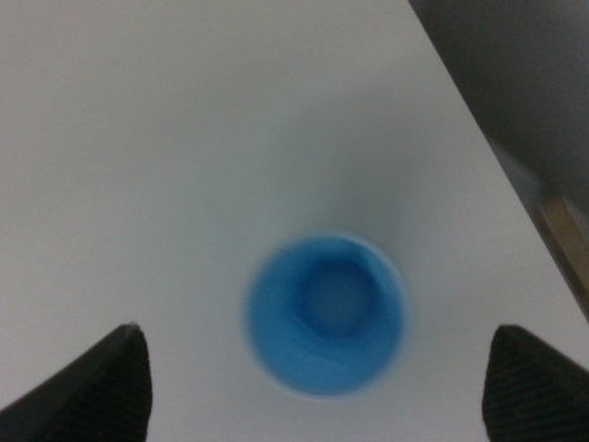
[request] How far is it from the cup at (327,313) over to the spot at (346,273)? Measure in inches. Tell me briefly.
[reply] Straight line: 1.0 inches.
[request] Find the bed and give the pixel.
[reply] I can't see the bed here.
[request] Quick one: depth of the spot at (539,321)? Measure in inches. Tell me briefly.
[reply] Around 11.4 inches.
